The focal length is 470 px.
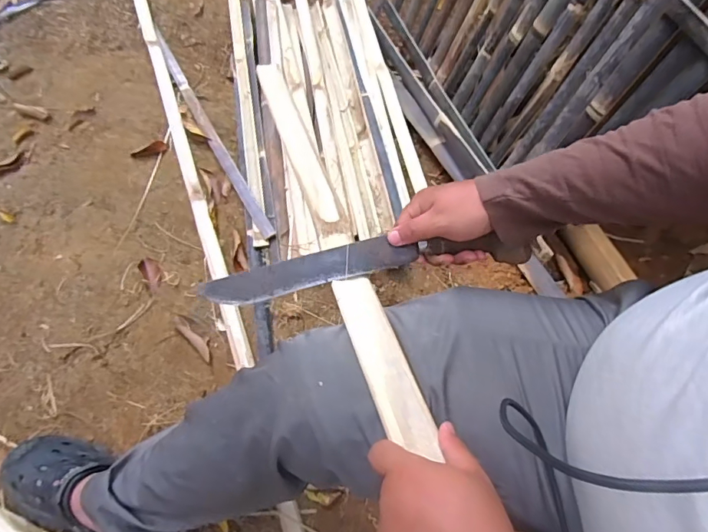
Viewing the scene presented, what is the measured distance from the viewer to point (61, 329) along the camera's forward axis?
3.024ft

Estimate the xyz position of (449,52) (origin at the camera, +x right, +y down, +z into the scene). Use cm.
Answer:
(22.8, -50.6, 109.8)

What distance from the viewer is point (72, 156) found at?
1123 mm

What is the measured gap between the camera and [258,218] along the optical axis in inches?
40.00

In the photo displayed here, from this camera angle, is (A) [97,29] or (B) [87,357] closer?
(B) [87,357]

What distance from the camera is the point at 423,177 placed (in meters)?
1.065

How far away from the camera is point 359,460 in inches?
16.67

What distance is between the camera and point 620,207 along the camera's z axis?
420 millimetres

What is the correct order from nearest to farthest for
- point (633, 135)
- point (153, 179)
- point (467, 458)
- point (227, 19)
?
point (467, 458)
point (633, 135)
point (153, 179)
point (227, 19)

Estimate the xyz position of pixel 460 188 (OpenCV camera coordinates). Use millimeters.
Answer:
(111, -80, 475)

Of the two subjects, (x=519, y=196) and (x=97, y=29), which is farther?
(x=97, y=29)

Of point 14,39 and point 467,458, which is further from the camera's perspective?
point 14,39

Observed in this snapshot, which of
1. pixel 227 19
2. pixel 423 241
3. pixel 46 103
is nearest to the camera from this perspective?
pixel 423 241

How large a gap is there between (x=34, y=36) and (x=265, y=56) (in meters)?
0.631

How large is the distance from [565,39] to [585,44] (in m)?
0.056

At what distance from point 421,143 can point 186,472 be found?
84.9 centimetres

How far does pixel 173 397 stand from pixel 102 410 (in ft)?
0.409

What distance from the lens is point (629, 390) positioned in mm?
314

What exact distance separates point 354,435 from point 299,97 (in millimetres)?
961

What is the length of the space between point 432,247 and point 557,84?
55.9 centimetres

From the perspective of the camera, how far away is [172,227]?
102.2 centimetres

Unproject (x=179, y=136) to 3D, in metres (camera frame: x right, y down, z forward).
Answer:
(-0.403, -0.301, 1.114)

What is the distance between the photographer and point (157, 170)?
108.3 cm
